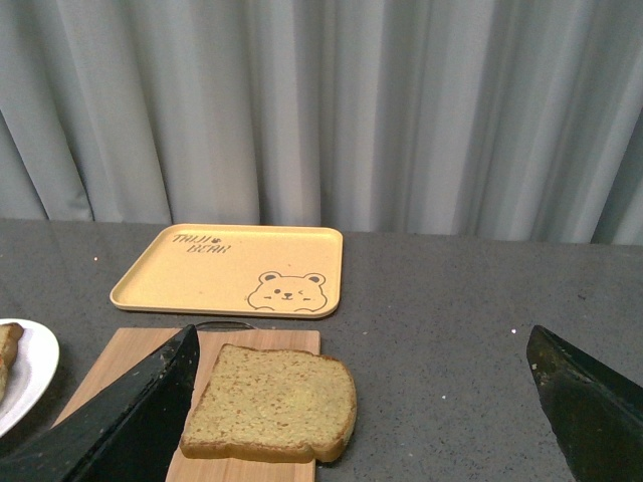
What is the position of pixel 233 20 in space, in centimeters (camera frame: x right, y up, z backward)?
(-12.6, 32.2, -56.6)

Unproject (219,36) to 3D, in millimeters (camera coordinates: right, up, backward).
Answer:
(-146, 298, -564)

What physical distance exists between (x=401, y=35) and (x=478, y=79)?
0.13 m

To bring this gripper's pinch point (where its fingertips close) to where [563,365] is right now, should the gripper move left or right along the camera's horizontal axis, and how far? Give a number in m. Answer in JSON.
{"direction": "right", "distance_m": 0.044}

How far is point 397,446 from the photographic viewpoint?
361mm

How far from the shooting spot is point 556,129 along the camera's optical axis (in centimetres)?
60.1

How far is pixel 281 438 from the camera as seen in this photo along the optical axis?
13.12 inches

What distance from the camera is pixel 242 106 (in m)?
0.63

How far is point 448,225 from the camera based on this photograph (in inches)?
27.70

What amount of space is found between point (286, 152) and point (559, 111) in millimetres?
418

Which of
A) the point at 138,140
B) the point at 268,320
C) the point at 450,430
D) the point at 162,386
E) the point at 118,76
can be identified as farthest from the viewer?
the point at 138,140

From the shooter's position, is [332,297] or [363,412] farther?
[332,297]

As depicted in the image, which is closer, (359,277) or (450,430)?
(450,430)

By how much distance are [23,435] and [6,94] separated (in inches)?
20.69

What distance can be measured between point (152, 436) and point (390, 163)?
2.136 ft

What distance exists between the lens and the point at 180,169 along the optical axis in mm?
689

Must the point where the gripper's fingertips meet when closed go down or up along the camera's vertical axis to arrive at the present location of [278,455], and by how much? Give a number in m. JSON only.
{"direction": "down", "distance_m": 0.150}

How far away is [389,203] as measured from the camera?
729 millimetres

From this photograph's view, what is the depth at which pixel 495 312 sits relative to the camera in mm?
523

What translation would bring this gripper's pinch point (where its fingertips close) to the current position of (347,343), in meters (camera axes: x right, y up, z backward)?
(0.022, -0.093, -0.373)

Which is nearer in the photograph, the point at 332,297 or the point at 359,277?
the point at 332,297

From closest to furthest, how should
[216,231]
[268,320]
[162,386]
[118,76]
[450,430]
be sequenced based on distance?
[162,386] < [450,430] < [268,320] < [118,76] < [216,231]

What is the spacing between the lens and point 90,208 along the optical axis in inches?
29.82

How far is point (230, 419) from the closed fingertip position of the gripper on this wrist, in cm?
29.3

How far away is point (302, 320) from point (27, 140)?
1.818ft

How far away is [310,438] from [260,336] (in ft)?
0.51

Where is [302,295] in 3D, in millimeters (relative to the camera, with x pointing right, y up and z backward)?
(-26, -68, -550)
